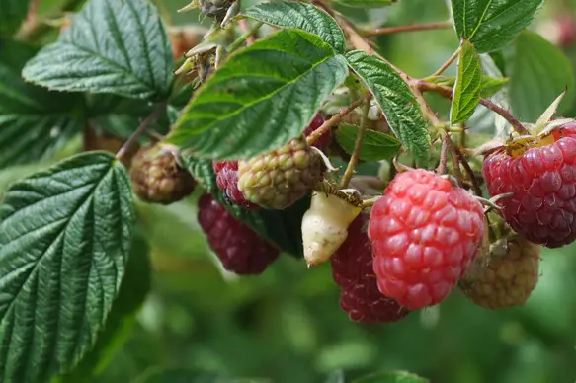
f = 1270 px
Tell me how wide the ripe red raspberry at (x=423, y=237) is. Measure in cm.

1.8 centimetres.

Figure out whether the ripe red raspberry at (x=423, y=237) or the unripe green raspberry at (x=503, y=273) is nearer the camera.

The ripe red raspberry.

What would you say the width of the unripe green raspberry at (x=503, y=273) is? Measure in cm.

1.6 centimetres.

Guess how far the green leaf at (x=260, y=97) is from the lens. Measure in cm.

19.9 centimetres.

